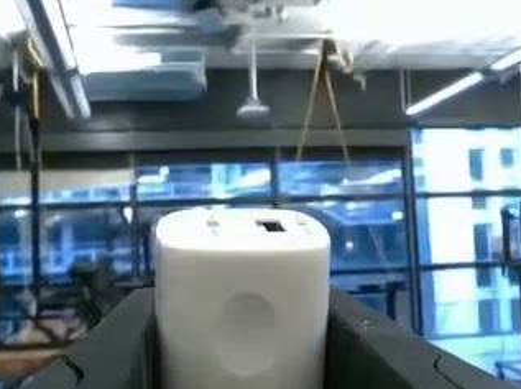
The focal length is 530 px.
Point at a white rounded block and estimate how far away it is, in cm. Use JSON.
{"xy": [240, 256], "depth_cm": 8.4}
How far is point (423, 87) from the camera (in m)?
4.939
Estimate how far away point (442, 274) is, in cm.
477.5
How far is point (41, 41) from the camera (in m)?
3.405
